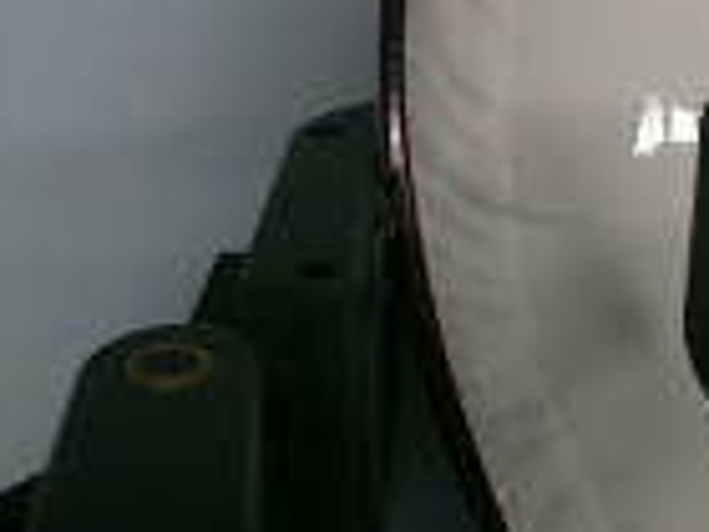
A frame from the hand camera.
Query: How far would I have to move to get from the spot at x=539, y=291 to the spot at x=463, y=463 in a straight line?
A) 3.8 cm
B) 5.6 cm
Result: A) 3.8 cm
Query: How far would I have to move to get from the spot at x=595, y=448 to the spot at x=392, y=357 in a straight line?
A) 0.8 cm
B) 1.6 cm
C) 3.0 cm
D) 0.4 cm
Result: C) 3.0 cm
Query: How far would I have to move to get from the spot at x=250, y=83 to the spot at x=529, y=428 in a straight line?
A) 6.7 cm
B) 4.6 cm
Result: B) 4.6 cm
